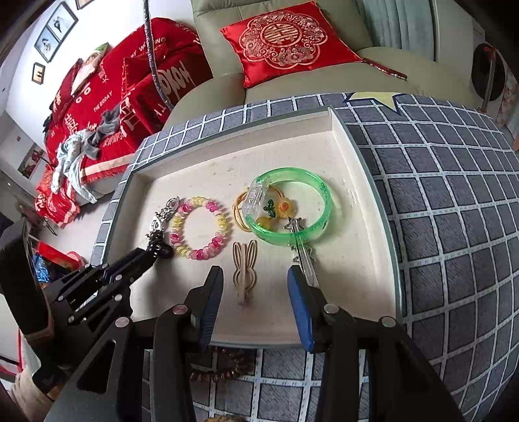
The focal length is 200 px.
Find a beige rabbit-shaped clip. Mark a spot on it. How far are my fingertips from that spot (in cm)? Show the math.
Where the fingertips would meet: at (255, 276), depth ≈ 12.9 cm
Beige rabbit-shaped clip: at (244, 255), depth ≈ 16.8 cm
Forward = object depth − fingertip depth = 16.8 − 12.9 = 3.9 cm
Right of the fingertips ≈ -1.0 cm
Down from the fingertips ≈ -0.8 cm
Distance = √(forward² + right² + down²) = √(3.9² + (-1.0)² + (-0.8)²) = 4.1 cm
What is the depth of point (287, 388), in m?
0.110
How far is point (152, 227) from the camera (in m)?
0.218
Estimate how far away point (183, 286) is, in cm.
17.6
